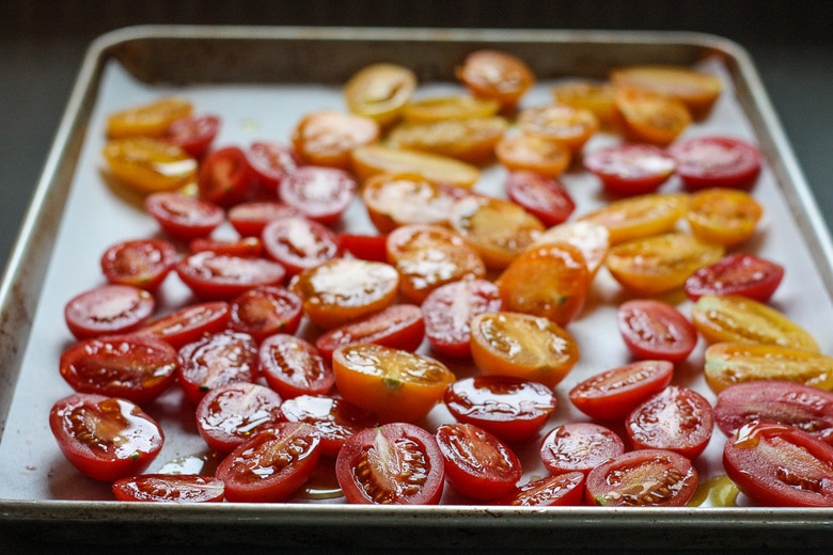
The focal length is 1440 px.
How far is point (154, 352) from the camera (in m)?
0.461
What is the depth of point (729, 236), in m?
0.527
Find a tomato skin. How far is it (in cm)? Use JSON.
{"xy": [105, 435], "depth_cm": 43.3}
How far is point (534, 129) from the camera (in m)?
0.585
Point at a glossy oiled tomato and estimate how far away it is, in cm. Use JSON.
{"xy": [748, 323], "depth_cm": 48.2}
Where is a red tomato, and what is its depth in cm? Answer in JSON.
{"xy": [121, 366], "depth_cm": 45.8}
